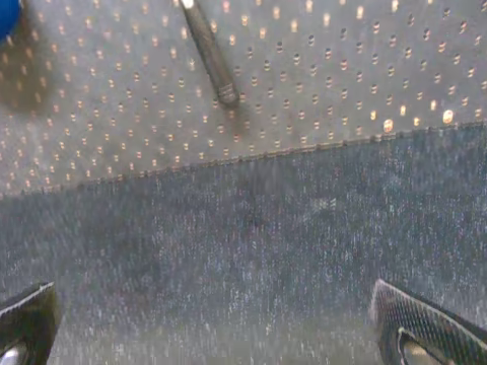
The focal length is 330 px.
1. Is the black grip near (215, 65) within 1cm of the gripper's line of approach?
no
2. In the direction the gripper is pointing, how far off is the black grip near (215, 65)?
Looking down the gripper's axis, the fingertips are behind the black grip near (215, 65) by 23.0cm.
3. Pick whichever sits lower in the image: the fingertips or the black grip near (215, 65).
In the image, the fingertips appear lower than the black grip near (215, 65).
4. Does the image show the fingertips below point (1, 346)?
No.
